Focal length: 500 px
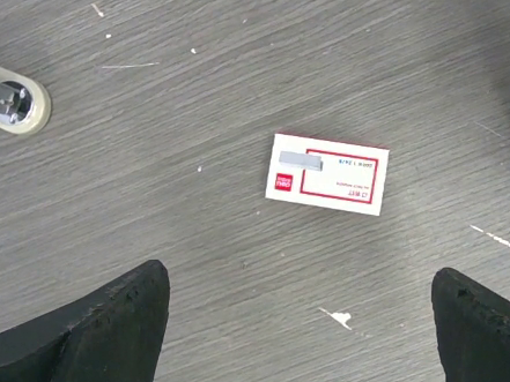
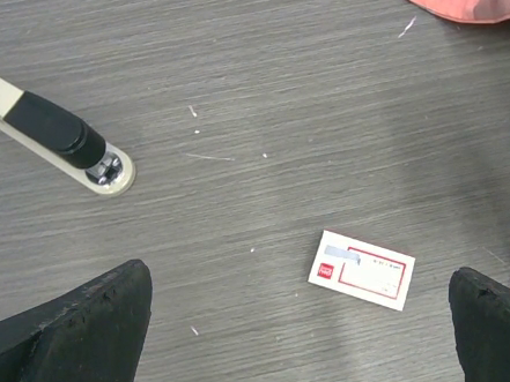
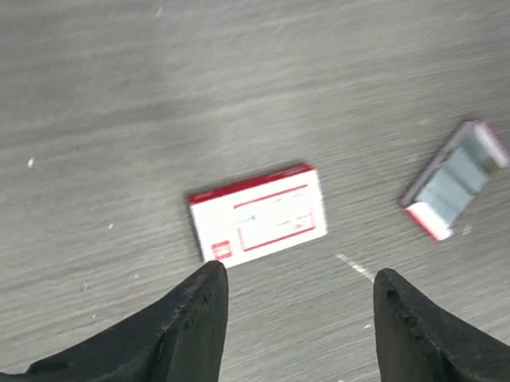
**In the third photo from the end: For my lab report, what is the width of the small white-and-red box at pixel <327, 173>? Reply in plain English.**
The width of the small white-and-red box at pixel <327, 173> is 39 mm.

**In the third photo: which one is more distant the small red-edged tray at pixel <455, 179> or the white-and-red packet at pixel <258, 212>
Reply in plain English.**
Between the small red-edged tray at pixel <455, 179> and the white-and-red packet at pixel <258, 212>, the more distant from the lens is the small red-edged tray.

